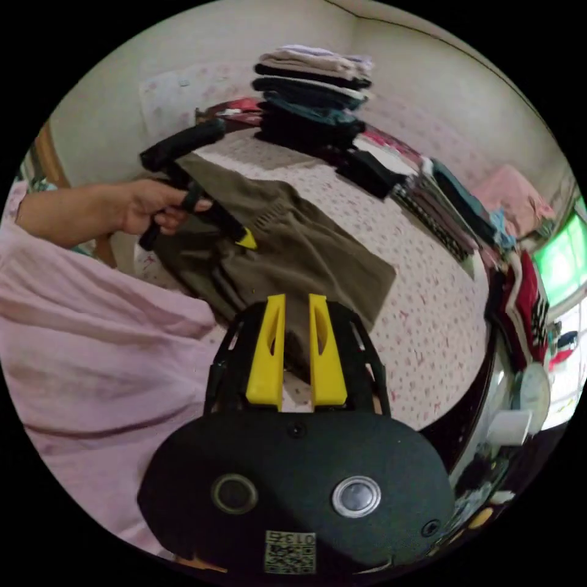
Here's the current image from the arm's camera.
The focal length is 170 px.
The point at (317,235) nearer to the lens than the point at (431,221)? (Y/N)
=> Y
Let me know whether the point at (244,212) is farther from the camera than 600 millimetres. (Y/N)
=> N
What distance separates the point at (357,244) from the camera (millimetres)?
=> 337
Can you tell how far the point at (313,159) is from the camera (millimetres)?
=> 519
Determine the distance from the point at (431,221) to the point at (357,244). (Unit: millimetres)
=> 416
